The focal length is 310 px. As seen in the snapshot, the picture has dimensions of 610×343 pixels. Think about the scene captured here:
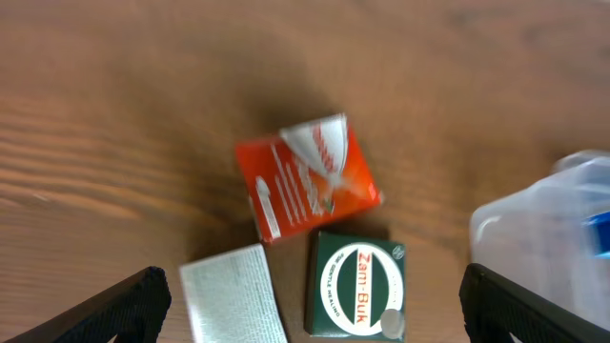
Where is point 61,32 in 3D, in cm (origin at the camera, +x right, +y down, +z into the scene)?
(-19.2, -10.9, 23.7)

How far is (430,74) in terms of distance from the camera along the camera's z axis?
11.73 inches

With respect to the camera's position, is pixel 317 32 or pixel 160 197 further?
pixel 317 32

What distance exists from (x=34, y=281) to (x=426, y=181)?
281mm

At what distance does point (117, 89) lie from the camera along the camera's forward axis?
0.761ft

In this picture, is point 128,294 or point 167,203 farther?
point 167,203

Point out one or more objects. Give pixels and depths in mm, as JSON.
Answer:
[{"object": "red box", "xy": [311, 176], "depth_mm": 206}, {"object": "white box", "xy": [233, 295], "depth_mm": 178}, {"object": "green box", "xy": [357, 285], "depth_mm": 197}]

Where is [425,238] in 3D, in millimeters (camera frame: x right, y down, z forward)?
(92, 52, 243)

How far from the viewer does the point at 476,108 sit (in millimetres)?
297

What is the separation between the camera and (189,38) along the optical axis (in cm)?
25.8

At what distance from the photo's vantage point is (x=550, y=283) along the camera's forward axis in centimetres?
17.4

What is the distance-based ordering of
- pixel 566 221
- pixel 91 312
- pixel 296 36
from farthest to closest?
pixel 296 36, pixel 566 221, pixel 91 312

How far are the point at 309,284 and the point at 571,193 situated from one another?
0.16 meters

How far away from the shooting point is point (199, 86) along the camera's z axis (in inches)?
9.68

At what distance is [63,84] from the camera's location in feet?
0.74

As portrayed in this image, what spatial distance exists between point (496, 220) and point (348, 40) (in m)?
0.20

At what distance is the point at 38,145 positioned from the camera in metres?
0.21

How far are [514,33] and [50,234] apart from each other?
1.517 ft
